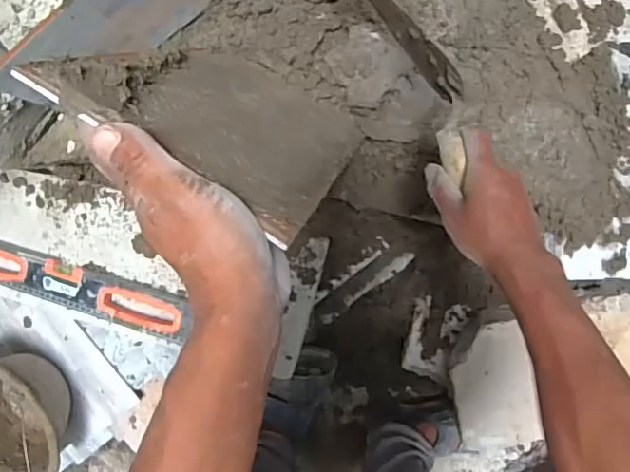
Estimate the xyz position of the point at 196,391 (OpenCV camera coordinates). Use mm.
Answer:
(-57, 74, 270)

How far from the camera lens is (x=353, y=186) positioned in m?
0.686

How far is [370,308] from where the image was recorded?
97.1cm

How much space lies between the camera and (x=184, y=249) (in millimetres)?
265

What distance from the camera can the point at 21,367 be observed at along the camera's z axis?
2.981 feet

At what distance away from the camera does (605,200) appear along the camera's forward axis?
682 mm

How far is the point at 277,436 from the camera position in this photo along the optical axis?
3.278 ft

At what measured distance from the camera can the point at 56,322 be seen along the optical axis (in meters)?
0.996

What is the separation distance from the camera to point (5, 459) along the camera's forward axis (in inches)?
36.47

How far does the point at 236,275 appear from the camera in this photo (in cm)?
26.8
